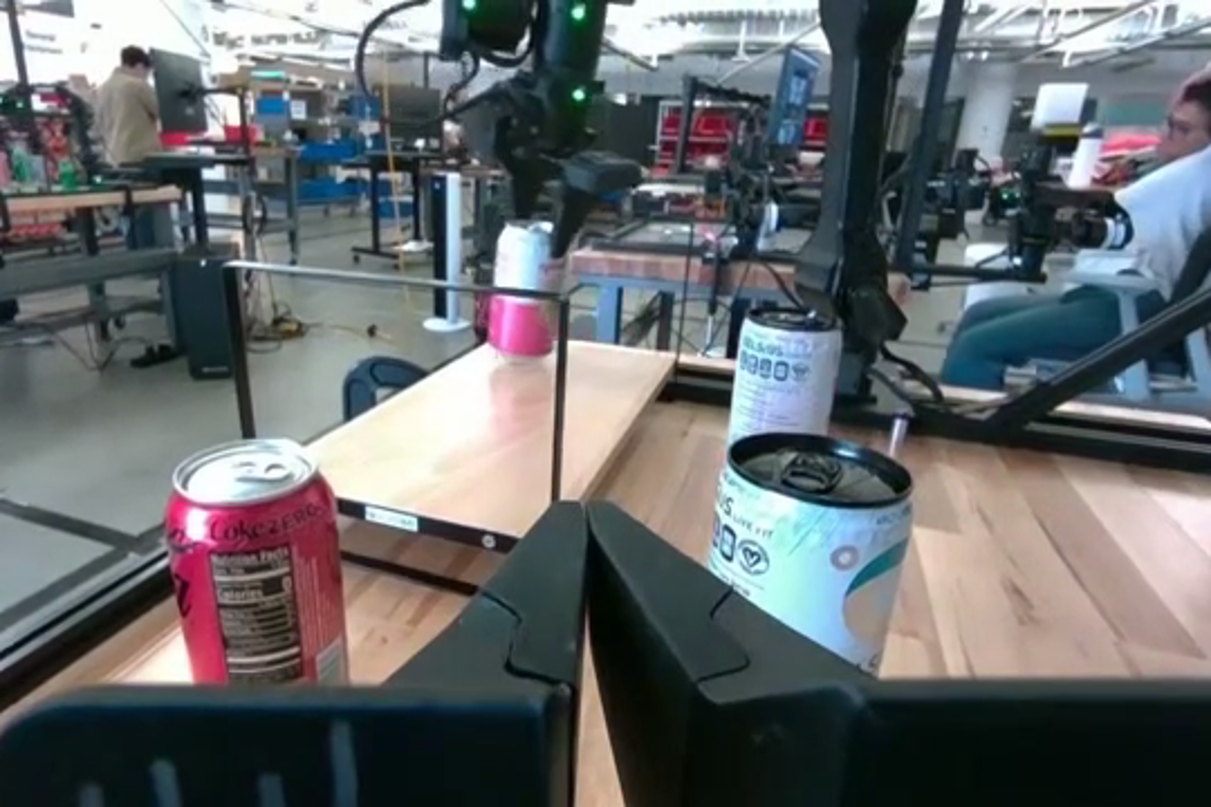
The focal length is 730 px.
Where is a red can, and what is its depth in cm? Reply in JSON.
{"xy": [254, 552], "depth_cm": 26.4}
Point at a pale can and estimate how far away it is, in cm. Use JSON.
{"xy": [812, 501], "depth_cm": 20.6}
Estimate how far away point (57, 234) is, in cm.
354.7
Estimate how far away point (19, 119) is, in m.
3.024
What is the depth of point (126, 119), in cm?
340.2
